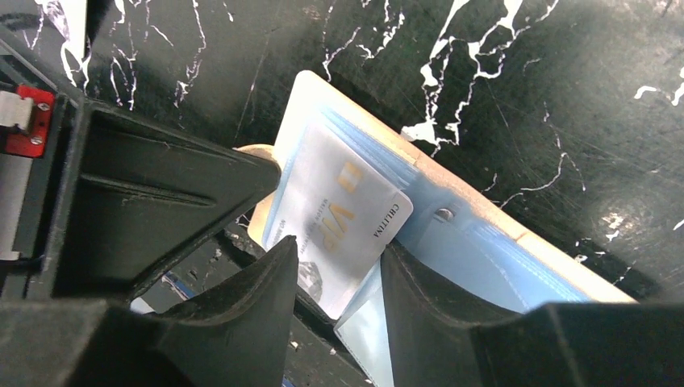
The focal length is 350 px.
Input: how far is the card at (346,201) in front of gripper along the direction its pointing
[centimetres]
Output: 1.0 cm
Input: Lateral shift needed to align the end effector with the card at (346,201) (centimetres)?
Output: Right by 0.4 cm
